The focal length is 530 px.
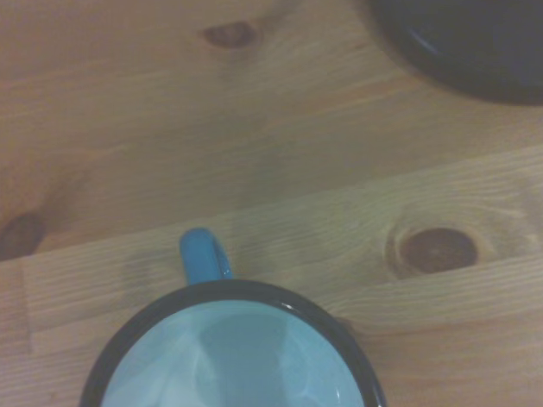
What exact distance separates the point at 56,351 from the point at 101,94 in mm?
123

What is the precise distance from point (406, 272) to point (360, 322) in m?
0.029

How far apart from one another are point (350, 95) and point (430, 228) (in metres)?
0.072

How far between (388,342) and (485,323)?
0.136ft

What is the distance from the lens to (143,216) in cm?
24.8

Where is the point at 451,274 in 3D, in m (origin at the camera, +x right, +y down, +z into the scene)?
(0.078, 0.031, 0.231)

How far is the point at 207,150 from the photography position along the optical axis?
252 mm

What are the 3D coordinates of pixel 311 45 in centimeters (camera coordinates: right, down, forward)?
(1.9, -7.7, 25.9)

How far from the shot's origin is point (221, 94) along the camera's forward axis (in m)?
0.257

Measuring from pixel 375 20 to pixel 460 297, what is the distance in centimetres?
13.6

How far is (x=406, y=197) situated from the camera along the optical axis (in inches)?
9.42

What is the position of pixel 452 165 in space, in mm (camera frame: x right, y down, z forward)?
(82, -17, 241)

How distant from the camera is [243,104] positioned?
0.837ft

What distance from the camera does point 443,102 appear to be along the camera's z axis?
24.7 centimetres

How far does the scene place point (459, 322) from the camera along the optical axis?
0.227 m

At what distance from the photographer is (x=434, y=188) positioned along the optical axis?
23.9 centimetres

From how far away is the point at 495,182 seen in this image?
0.779 feet

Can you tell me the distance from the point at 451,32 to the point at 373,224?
0.314ft
